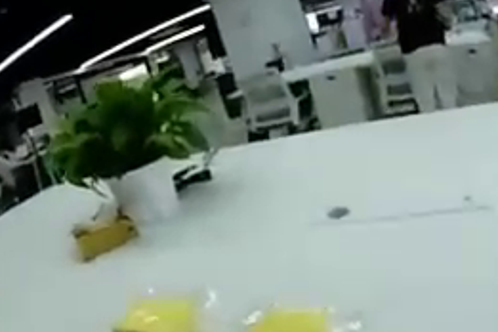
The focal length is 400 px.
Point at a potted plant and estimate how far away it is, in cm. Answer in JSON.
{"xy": [117, 142], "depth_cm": 76.5}
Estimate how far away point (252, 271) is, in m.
0.56
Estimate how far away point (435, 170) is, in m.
0.66
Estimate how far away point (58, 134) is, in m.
0.87
